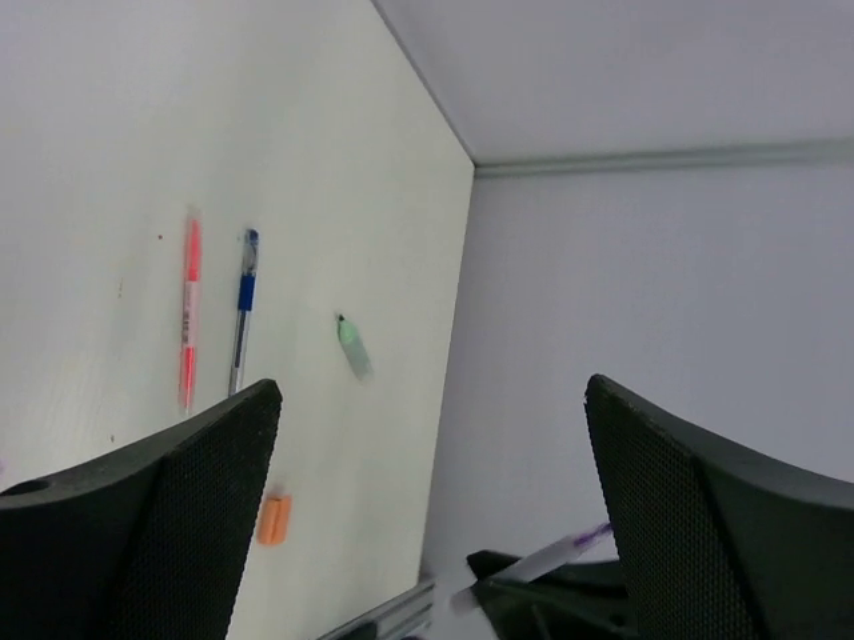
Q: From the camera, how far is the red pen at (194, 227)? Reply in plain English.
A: It's about 38.0 cm away.
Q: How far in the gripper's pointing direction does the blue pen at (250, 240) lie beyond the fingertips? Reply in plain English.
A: That'd be 24.7 cm.
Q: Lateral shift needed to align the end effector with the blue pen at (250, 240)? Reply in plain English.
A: Around 15.1 cm to the left.
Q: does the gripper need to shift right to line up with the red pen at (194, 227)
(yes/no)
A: no
